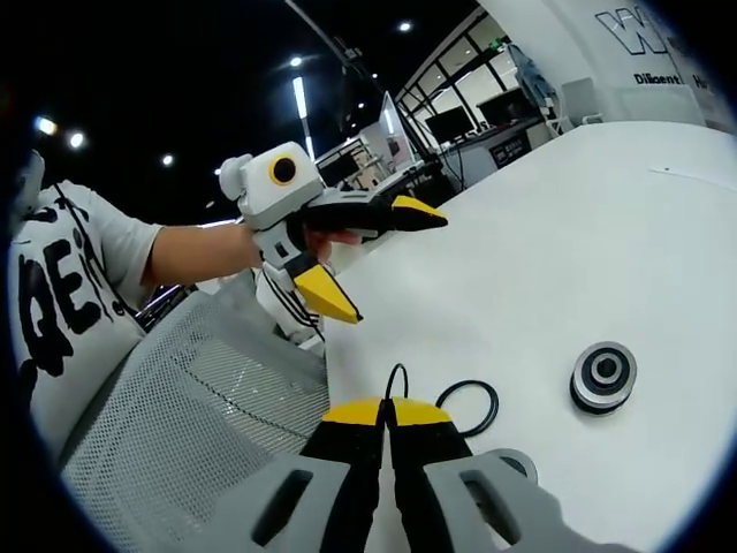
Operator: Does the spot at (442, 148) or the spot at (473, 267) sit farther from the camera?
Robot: The spot at (442, 148)
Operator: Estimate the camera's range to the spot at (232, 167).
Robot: 0.18 metres
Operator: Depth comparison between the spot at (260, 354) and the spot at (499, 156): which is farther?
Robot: The spot at (499, 156)
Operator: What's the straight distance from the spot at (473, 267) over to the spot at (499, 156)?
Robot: 2.01 metres
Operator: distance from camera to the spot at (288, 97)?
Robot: 2.63 metres
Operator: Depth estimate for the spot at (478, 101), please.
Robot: 2.82 metres
